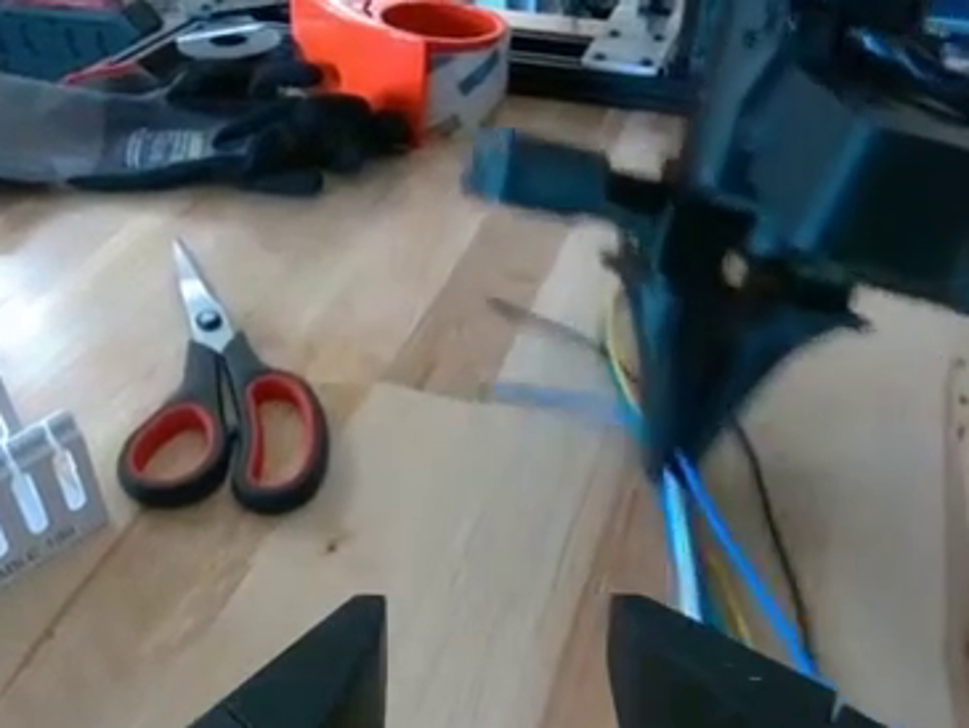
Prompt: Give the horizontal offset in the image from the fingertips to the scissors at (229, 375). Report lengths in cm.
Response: Left by 8.4 centimeters.

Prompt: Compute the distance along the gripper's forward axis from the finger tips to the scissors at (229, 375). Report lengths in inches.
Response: ~9.4 inches.

